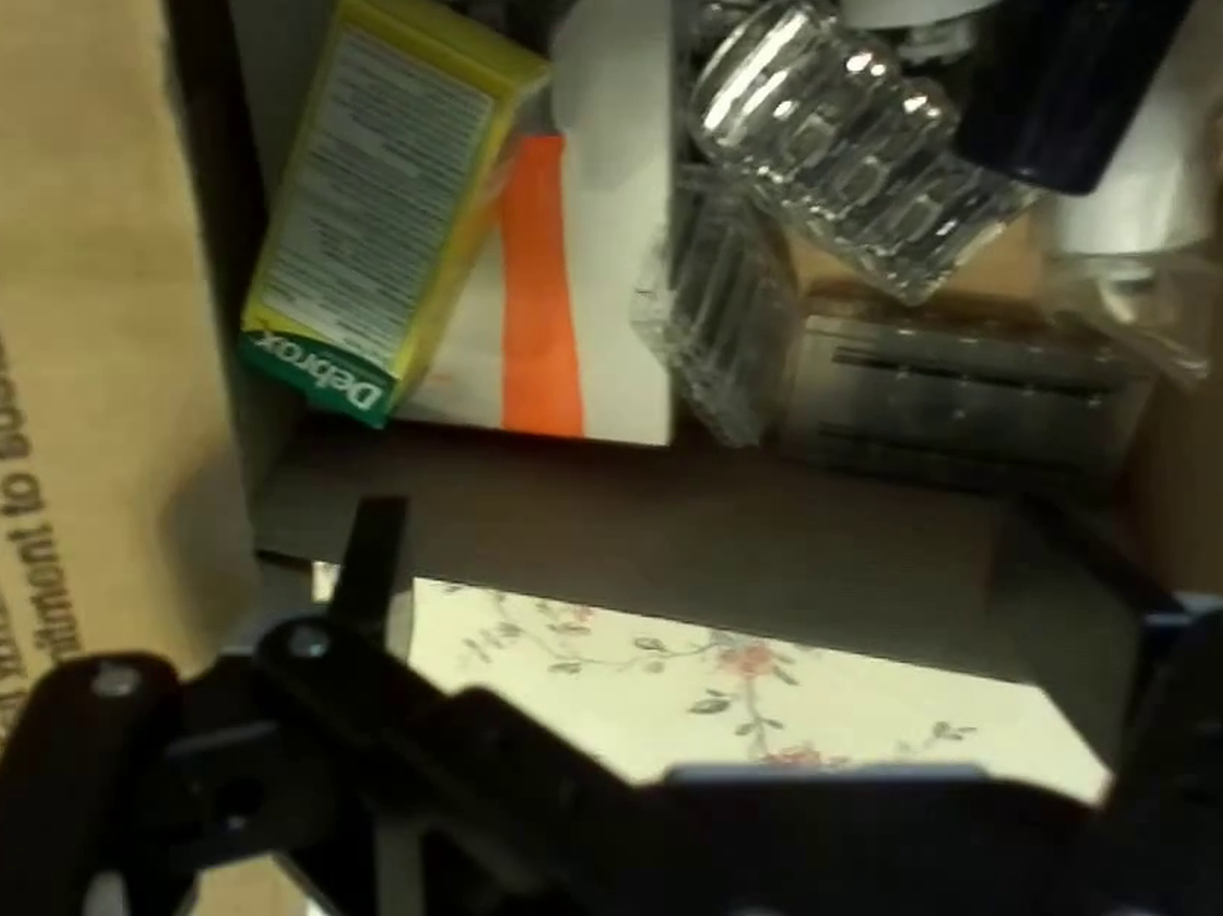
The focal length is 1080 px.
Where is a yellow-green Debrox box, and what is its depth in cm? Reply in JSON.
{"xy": [423, 89], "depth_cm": 24.2}
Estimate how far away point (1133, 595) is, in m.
0.128
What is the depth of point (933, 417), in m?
0.310
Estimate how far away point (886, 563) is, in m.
0.272
